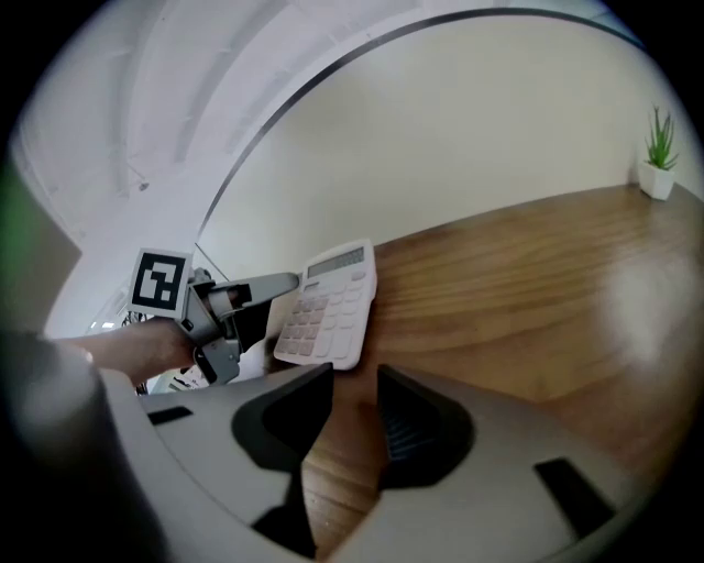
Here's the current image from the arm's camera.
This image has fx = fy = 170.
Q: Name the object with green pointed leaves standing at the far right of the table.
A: A small potted plant
Q: From where this photo was taken, how far away is the calculator near <330, 308>? Answer in a sentence.
A: Its depth is about 17 centimeters.
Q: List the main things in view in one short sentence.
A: A wooden table holds a calculator and a small plant in a white pot, with two grippers, a hand and a square black-and-white marker also in view.
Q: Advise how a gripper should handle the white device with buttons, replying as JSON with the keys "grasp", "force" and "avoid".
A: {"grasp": "hold it by its opposite side edges", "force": "gentle but firm", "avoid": "pressing on the screen or the keys"}
Q: What's the camera depth reading for pixel <419, 161>? Tell me briefly.
A: Close to 18 centimeters.
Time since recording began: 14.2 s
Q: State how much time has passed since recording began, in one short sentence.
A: 14.2 seconds have passed since recording began.
Q: Need the closer of pixel <321, 318> and pixel <245, 370> to the camera. Tell me briefly.
A: Should be pixel <321, 318>.
